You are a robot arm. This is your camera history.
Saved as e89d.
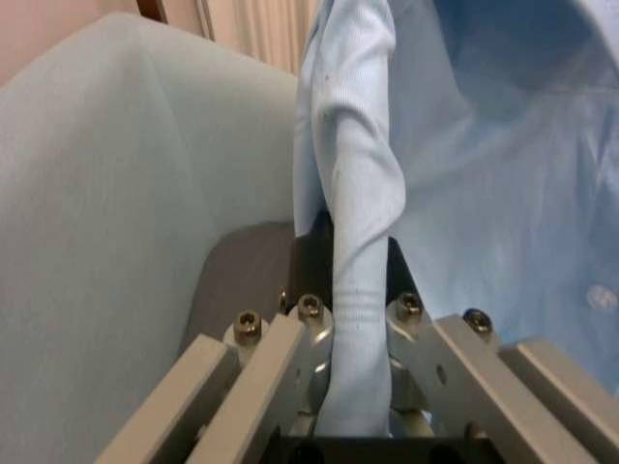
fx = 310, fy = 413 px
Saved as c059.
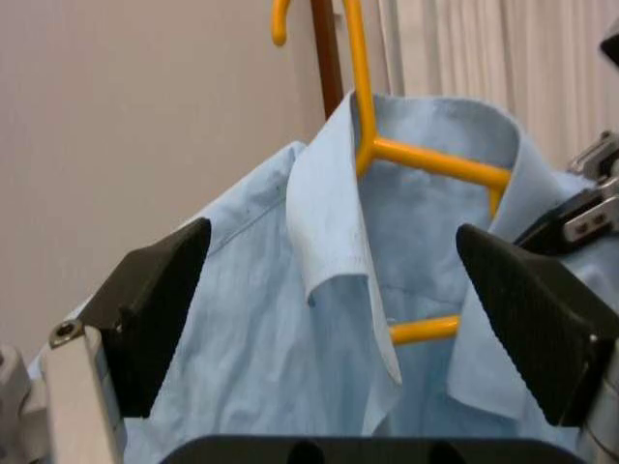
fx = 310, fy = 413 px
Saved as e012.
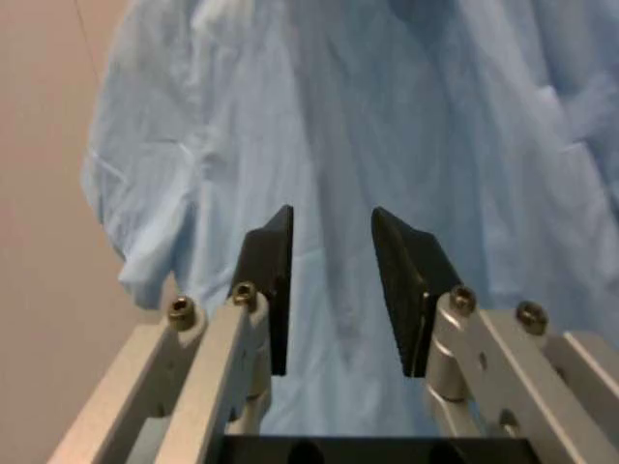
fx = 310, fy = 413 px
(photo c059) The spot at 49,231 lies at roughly 16.9 inches from the camera.
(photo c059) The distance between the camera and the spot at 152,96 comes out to 20.6 inches.
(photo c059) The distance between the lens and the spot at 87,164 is 18.1 inches.
